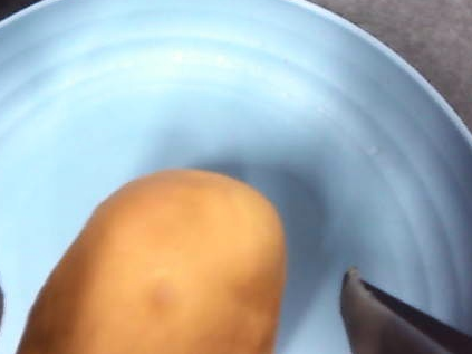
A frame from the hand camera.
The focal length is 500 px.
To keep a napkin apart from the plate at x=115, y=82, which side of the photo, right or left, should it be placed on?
right
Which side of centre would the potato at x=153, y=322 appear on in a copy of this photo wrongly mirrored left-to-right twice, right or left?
left
